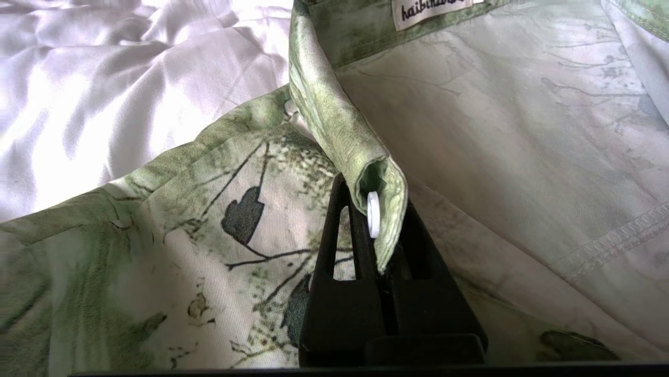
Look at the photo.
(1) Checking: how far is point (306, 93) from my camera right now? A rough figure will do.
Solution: 14 cm
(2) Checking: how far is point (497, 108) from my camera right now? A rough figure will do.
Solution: 17 cm
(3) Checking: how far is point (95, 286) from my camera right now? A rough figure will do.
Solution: 12 cm
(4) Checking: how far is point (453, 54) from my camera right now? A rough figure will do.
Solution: 19 cm
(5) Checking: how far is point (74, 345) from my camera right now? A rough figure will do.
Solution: 11 cm
